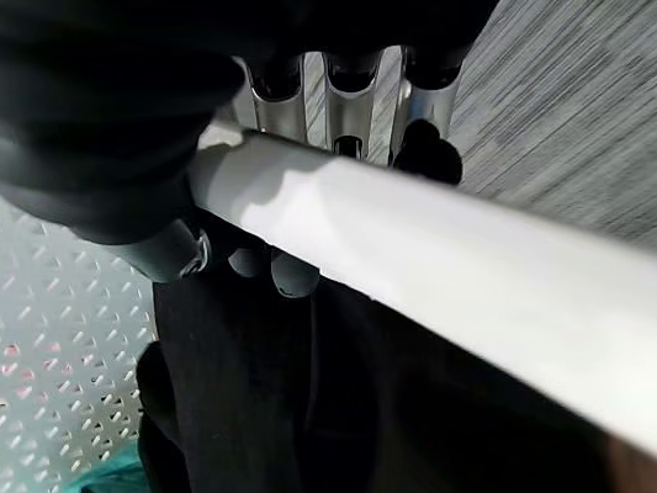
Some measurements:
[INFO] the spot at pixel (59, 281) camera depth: 14.0 centimetres
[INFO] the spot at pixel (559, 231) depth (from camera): 6.4 centimetres
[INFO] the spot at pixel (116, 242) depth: 7.1 centimetres
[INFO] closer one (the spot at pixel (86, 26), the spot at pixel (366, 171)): The spot at pixel (86, 26)
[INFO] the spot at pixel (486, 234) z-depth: 6.3 centimetres
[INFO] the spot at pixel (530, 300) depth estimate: 6.0 centimetres
